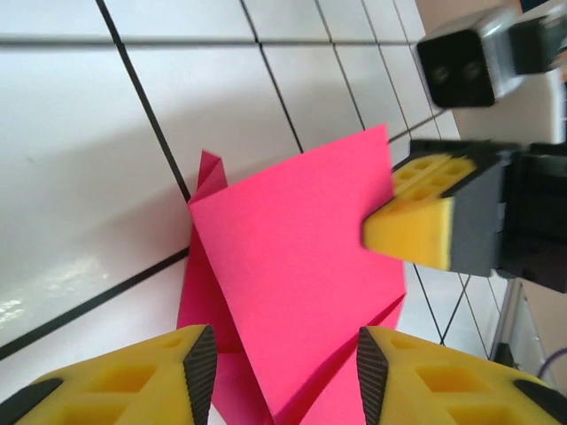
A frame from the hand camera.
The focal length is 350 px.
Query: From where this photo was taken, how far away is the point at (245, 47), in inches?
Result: 8.7in from the camera.
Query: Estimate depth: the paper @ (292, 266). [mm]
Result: That's 140mm.
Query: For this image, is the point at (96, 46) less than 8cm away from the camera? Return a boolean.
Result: False
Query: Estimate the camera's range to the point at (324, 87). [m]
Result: Its depth is about 0.280m.
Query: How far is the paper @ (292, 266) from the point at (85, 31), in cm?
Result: Roughly 13.4cm in a straight line.
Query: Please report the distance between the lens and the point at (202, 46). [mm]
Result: The depth is 196mm.
